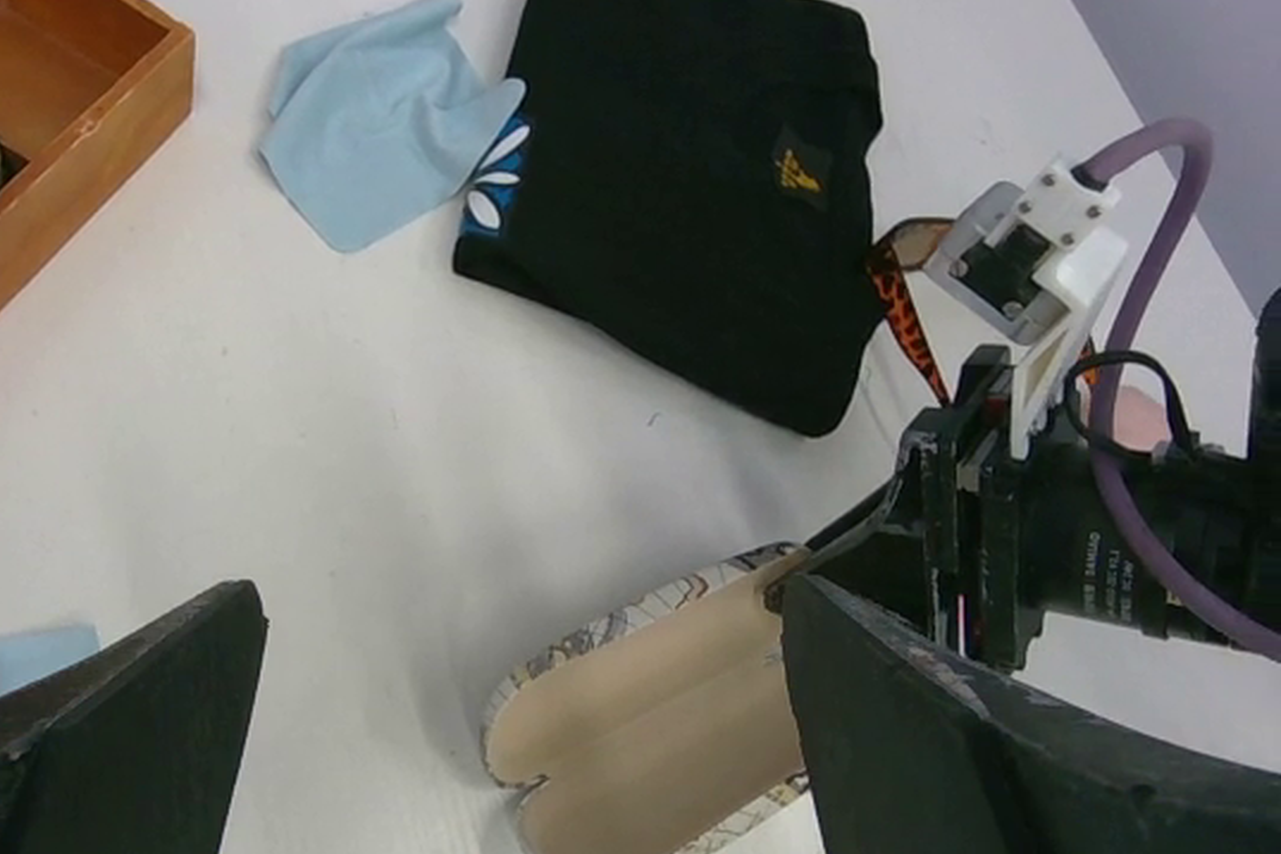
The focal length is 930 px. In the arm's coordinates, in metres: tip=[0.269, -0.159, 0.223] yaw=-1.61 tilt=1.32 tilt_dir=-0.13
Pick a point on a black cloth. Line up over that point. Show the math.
Black cloth: pixel (678, 203)
Spot straight below the gripper: (321, 763)
Gap right in the picture ~ 0.145 m
Gap up in the picture ~ 0.266 m
Picture right, in the arm's axes = (cos(yaw), sin(yaw)) = (cos(-1.61), sin(-1.61)) = (-0.039, -0.999)
Picture up, in the arm's axes = (-sin(yaw), cos(yaw)) = (0.999, -0.039)
Move = gap right * picture right + gap up * picture up = 0.145 * (-0.039, -0.999) + 0.266 * (0.999, -0.039) = (0.260, -0.155) m
Target = tip + move = (0.269, -0.159) + (0.260, -0.155) = (0.529, -0.314) m
Length of the move = sqrt(0.260**2 + (-0.155)**2) = 0.303 m
Lined up before moving (within 0.02 m)? 0.303 >= 0.02, so no
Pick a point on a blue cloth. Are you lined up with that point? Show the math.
Blue cloth: pixel (382, 108)
Spot straight below the gripper: (321, 763)
Gap right in the picture ~ 0.000 m
Gap up in the picture ~ 0.293 m
Picture right, in the arm's axes = (cos(yaw), sin(yaw)) = (cos(-1.61), sin(-1.61)) = (-0.039, -0.999)
Picture up, in the arm's axes = (-sin(yaw), cos(yaw)) = (0.999, -0.039)
Move = gap right * picture right + gap up * picture up = 0.000 * (-0.039, -0.999) + 0.293 * (0.999, -0.039) = (0.293, -0.011) m
Target = tip + move = (0.269, -0.159) + (0.293, -0.011) = (0.562, -0.170) m
Length of the move = sqrt(0.293**2 + (-0.011)**2) = 0.293 m
Lined up (within 0.02 m)? 0.293 >= 0.02, so no
